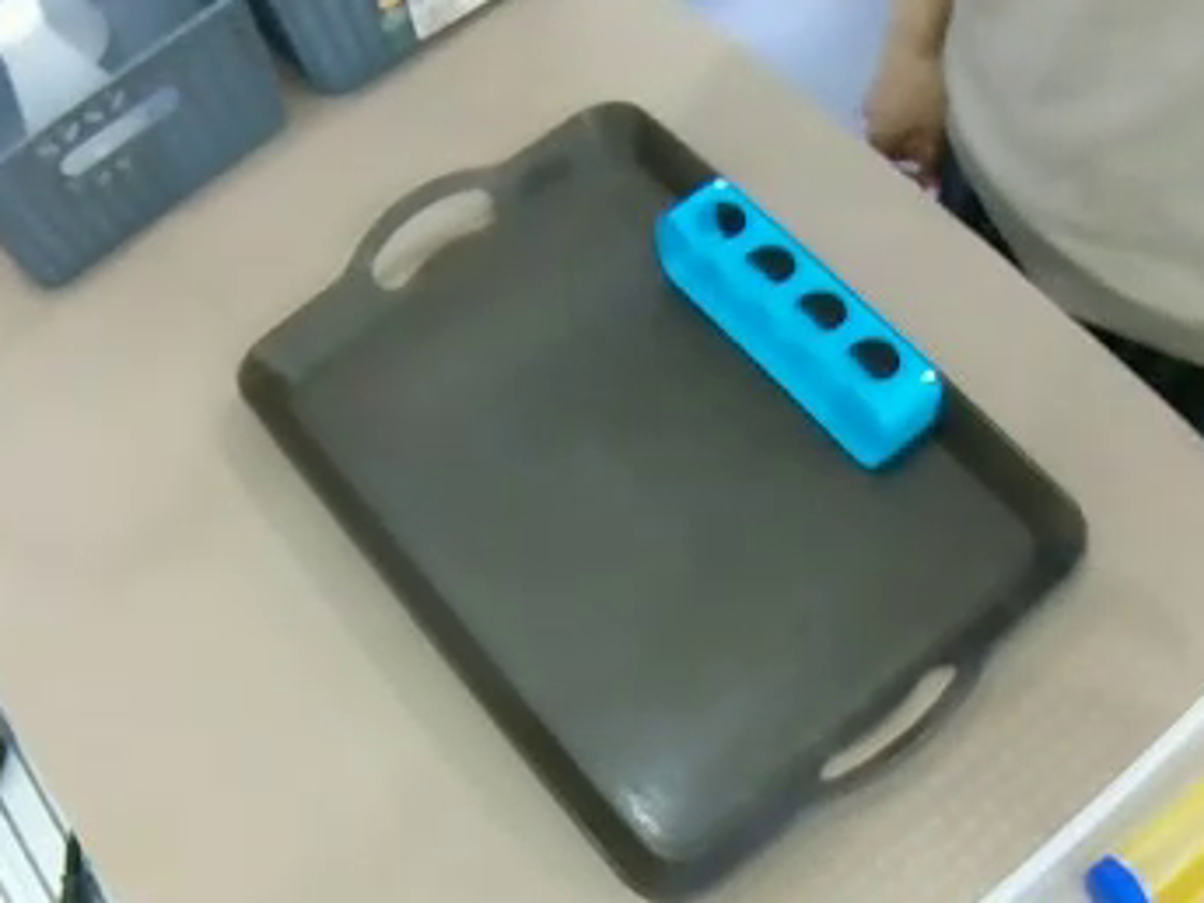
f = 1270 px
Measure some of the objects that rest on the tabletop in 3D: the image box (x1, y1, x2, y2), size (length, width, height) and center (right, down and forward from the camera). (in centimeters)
- dark brown tray: [242, 105, 1085, 900]; [42.5, 28.5, 1.6]; [1.2, -0.7, 66.8] cm

